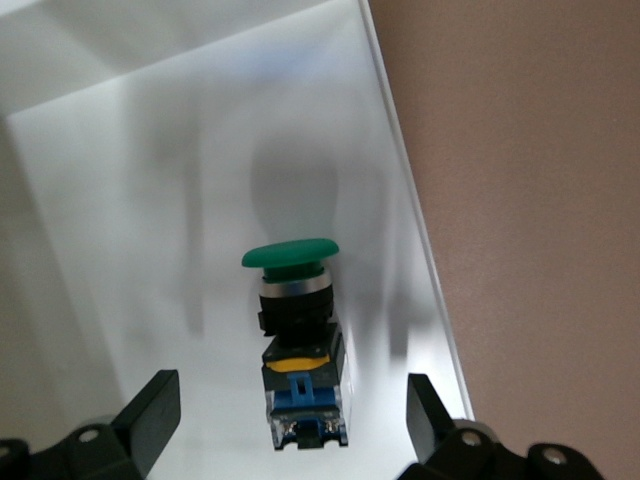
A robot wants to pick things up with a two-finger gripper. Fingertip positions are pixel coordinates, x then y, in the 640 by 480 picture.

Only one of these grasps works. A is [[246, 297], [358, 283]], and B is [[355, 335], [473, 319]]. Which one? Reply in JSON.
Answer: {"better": "A", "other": "finger_hits_object"}

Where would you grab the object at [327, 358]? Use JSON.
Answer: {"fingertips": [[248, 331], [367, 327]]}

